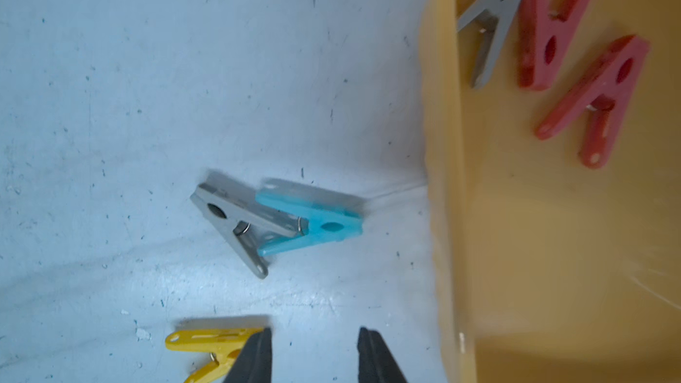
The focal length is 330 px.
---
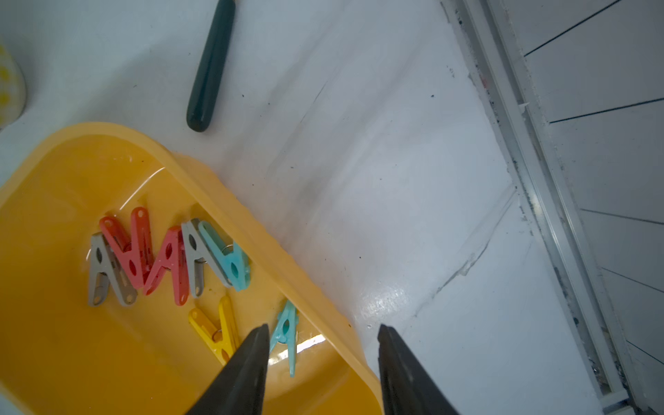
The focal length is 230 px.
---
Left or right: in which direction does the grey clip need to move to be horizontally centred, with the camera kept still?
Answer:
right
